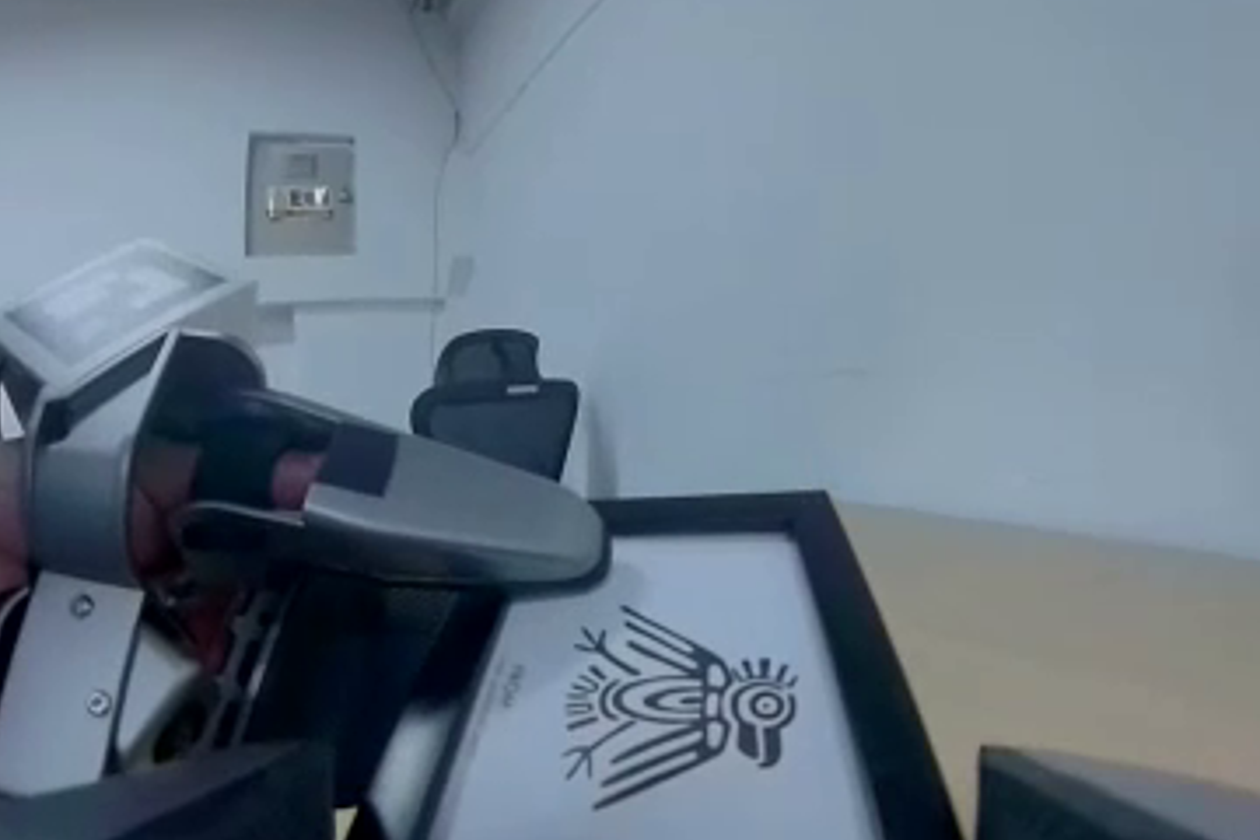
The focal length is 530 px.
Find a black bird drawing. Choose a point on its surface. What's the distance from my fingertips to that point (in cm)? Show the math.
Where the fingertips would meet: pixel (611, 752), depth ≈ 10.7 cm
Black bird drawing: pixel (656, 705), depth ≈ 10.4 cm
Ahead = object depth − fingertip depth = 10.4 − 10.7 = -0.3 cm
Right of the fingertips ≈ 0.9 cm
Down from the fingertips ≈ -1.2 cm
Distance = √(ahead² + right² + down²) = √((-0.3)² + 0.9² + (-1.2)²) = 1.5 cm
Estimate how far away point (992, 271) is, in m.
0.606
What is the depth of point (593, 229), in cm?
147.1
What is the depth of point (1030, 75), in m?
0.490
